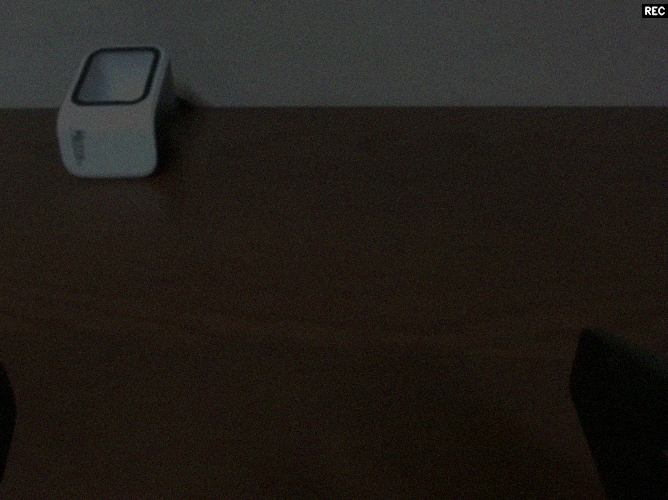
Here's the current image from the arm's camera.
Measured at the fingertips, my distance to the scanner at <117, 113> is 16 inches.
